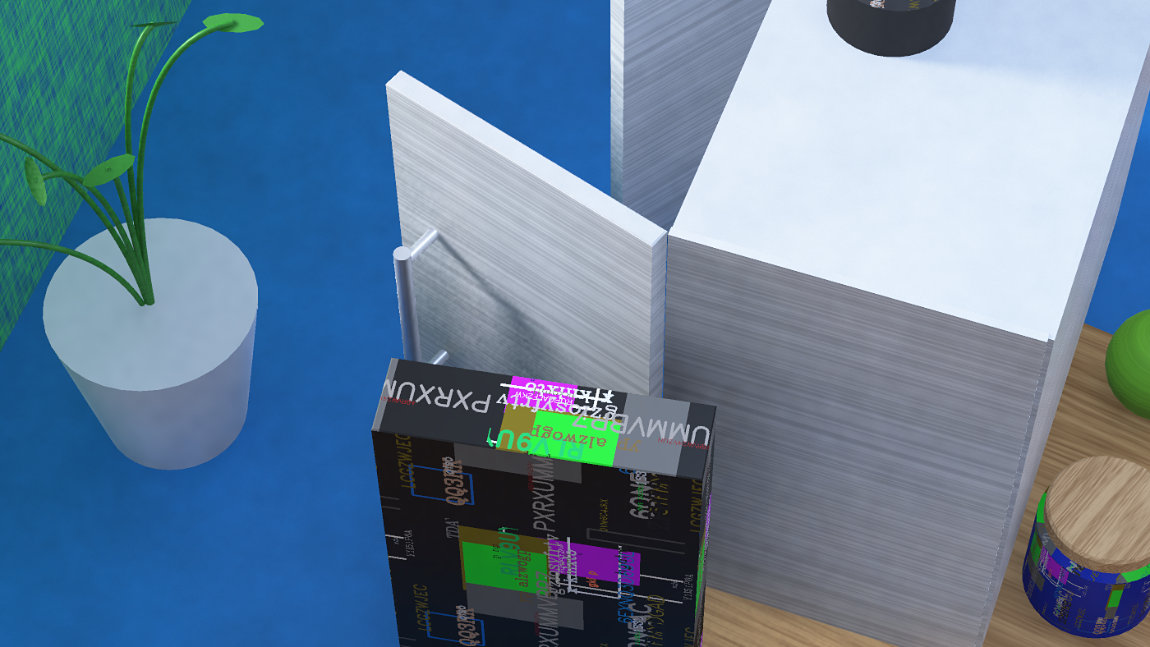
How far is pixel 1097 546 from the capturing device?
165.9 cm

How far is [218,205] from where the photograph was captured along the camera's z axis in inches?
76.89

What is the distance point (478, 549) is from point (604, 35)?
0.601 meters

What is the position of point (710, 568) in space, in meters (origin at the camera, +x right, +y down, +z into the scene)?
(0.090, 0.163, 1.736)

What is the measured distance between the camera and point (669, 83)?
5.855 ft

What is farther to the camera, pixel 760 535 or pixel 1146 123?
pixel 1146 123

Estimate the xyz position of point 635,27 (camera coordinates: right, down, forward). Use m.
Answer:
(0.040, -0.195, 1.713)

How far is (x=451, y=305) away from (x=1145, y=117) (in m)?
0.627

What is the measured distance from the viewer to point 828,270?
1.447 m

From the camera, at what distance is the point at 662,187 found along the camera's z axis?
187.4 cm

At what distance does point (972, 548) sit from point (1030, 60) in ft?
0.992

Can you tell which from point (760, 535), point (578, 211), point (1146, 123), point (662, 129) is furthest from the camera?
point (1146, 123)

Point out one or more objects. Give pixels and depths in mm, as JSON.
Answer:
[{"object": "box", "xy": [541, 511], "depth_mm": 1527}]

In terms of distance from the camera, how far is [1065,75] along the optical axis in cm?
152.8

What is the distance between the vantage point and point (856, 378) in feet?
4.940

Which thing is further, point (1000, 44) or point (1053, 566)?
point (1053, 566)

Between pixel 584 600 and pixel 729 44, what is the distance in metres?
0.424

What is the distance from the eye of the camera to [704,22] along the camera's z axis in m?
1.760
